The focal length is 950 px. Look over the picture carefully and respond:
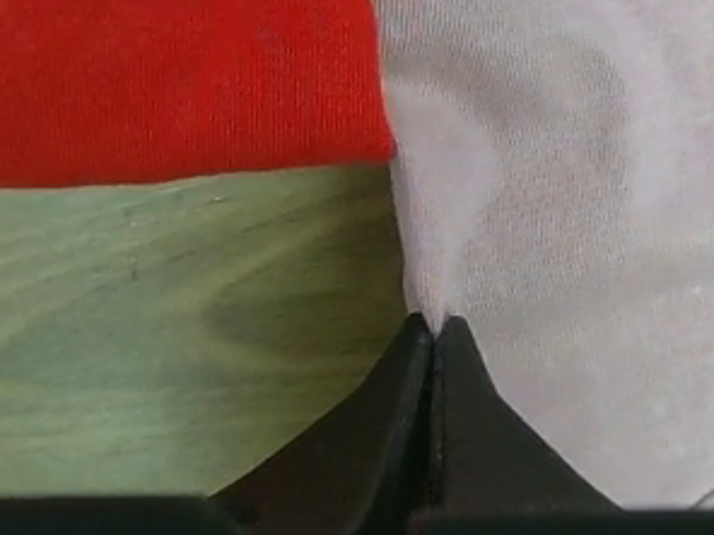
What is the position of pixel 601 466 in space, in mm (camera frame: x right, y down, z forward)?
(46, 37, 175)

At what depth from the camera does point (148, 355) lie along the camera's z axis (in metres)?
0.17

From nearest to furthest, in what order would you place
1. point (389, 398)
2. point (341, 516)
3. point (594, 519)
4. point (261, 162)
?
point (594, 519) < point (341, 516) < point (389, 398) < point (261, 162)

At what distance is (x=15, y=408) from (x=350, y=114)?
81mm

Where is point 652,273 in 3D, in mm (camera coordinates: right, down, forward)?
(52, 1, 163)

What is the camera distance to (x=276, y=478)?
87 millimetres

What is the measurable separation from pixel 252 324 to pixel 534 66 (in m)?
0.06

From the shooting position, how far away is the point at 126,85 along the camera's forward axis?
0.12 meters

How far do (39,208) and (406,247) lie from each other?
5.9cm

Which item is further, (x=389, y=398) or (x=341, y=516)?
(x=389, y=398)

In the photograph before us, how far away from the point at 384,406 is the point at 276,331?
63 millimetres

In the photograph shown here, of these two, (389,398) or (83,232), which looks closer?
(389,398)

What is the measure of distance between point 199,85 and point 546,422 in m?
0.09

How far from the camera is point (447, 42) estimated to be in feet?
0.48

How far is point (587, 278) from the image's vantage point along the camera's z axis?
6.35 inches

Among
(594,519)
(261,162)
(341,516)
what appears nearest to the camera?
(594,519)

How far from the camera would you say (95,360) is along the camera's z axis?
0.17m

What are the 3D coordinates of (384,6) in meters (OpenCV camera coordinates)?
(0.004, -0.040, 0.143)

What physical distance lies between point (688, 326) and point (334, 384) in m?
0.07

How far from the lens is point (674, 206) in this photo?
15.9 cm

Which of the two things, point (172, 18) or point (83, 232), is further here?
point (83, 232)

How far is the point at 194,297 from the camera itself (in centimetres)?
16.3

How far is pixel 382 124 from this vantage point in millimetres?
132
